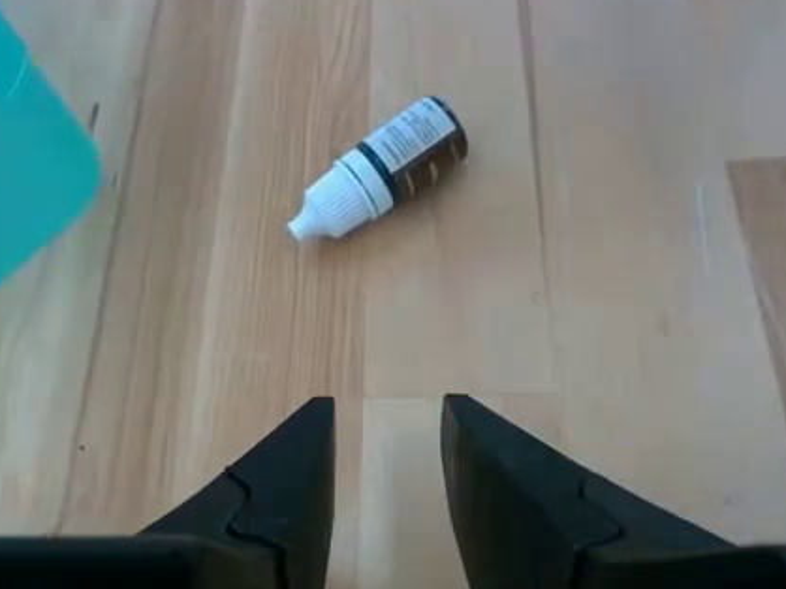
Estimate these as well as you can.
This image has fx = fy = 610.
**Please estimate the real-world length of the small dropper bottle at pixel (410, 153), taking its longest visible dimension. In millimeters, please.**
48

